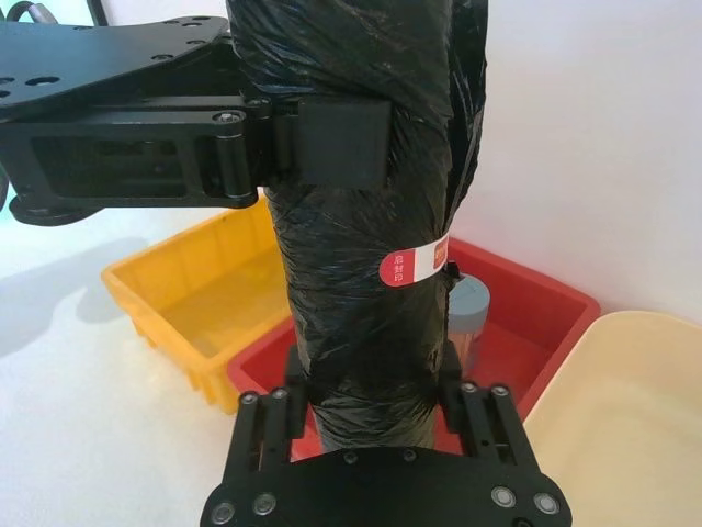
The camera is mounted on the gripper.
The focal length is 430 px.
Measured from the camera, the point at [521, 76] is 31.7 cm away.
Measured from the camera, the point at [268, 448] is 12.7 cm away.
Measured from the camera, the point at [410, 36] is 8.0 cm away.
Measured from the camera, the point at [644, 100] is 27.1 cm away.
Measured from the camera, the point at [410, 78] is 9.1 cm away.
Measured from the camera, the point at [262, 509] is 9.8 cm away.
